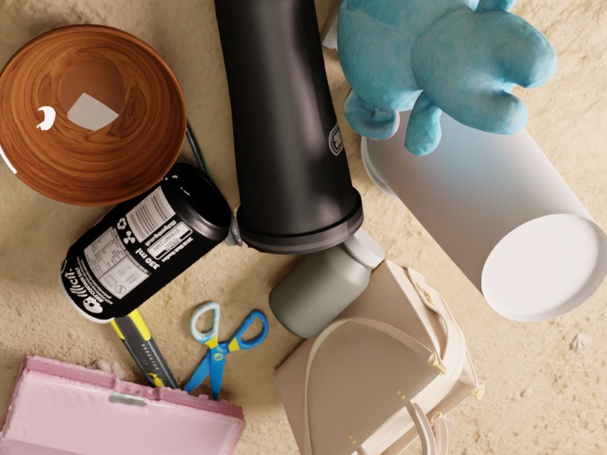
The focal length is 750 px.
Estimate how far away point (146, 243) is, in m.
0.607
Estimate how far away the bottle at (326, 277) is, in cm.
69.7
